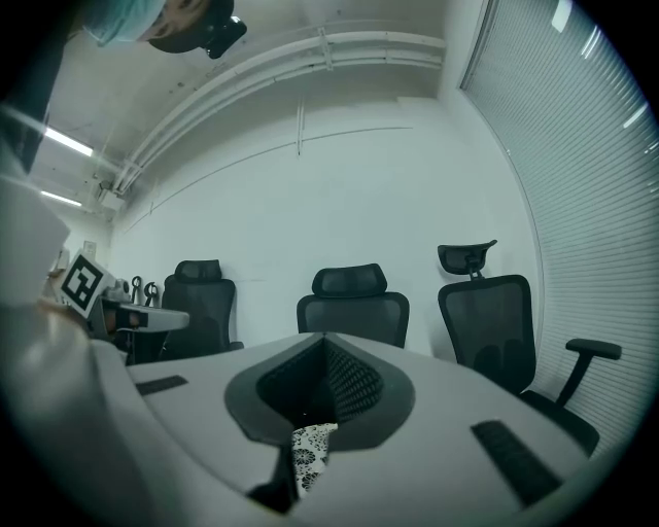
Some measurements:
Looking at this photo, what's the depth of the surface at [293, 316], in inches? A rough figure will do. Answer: 35 inches.
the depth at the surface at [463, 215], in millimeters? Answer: 760 millimeters.
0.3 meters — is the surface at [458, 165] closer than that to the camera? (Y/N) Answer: N.
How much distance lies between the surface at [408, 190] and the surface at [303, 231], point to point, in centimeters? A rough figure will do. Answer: 70 centimeters.
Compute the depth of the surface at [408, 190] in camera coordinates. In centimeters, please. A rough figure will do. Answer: 85 centimeters.
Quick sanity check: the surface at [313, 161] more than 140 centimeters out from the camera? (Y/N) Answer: N.
